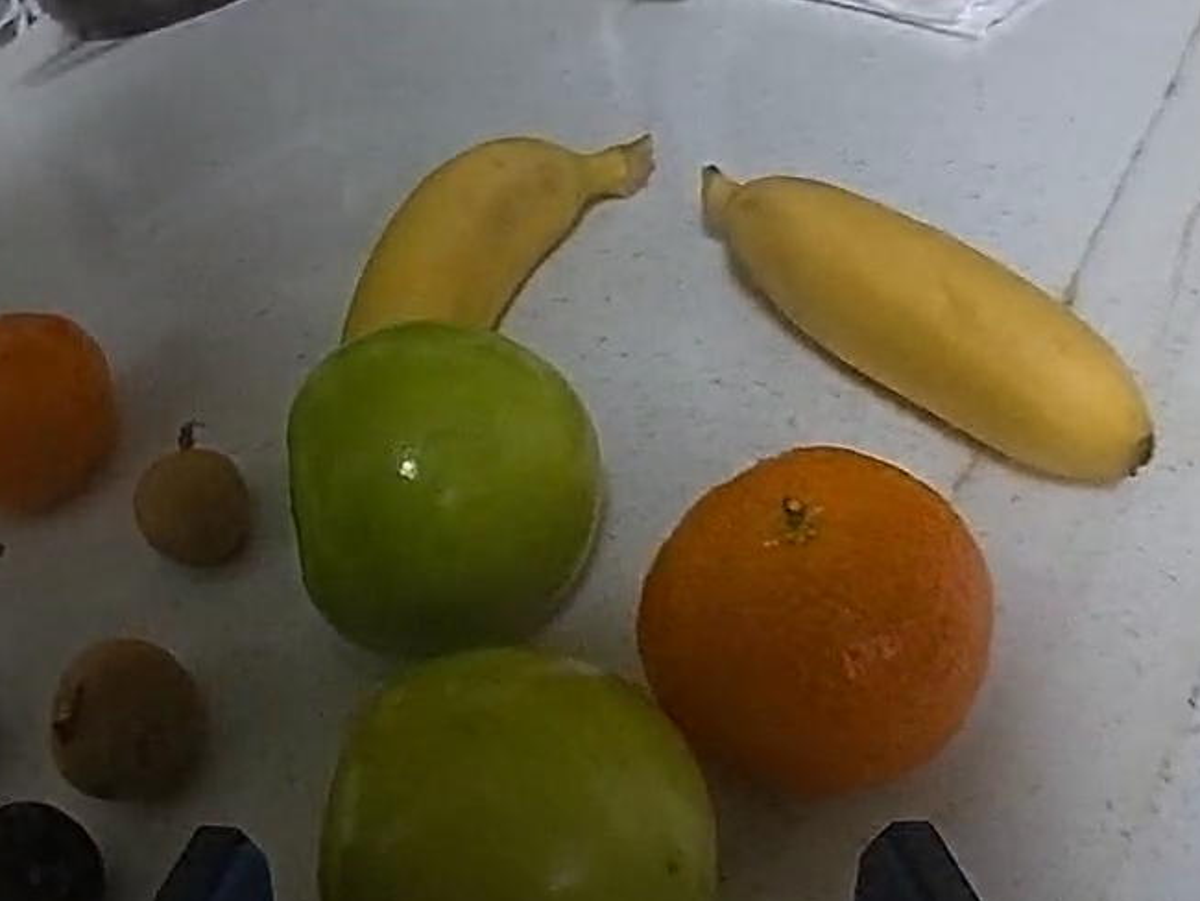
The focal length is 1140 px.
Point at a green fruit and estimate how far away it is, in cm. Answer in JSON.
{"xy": [519, 842], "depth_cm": 11.4}
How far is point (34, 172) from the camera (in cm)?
37.7
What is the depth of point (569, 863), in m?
0.114
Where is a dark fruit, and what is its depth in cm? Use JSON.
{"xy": [26, 876], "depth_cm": 15.6}
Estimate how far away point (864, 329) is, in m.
0.188
